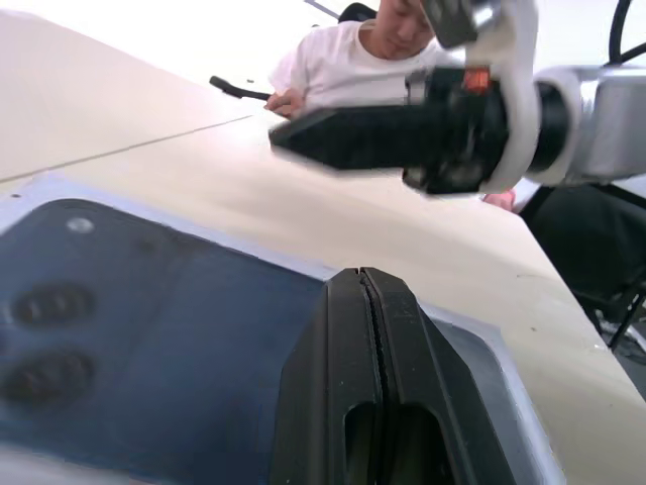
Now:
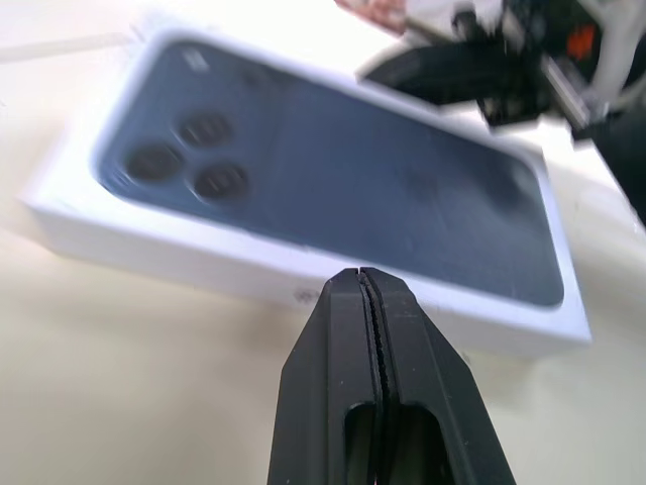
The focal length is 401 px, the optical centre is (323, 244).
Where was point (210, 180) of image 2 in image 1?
moved
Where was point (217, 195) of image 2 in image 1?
moved
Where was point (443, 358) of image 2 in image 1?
on the gripper
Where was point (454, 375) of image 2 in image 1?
on the gripper
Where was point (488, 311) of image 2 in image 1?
out of view
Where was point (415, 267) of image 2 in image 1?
out of view
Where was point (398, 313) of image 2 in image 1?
on the gripper
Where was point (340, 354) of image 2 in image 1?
on the gripper
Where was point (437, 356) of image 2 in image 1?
on the gripper
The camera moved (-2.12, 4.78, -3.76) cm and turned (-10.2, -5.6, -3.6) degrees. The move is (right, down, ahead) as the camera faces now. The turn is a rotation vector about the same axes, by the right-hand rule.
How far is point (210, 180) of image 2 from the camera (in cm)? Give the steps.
Match in image 1: it moved, so can't triangulate
Depth ≈ 11.2 cm
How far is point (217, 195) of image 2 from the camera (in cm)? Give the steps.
Match in image 1: it moved, so can't triangulate
Depth ≈ 11.0 cm
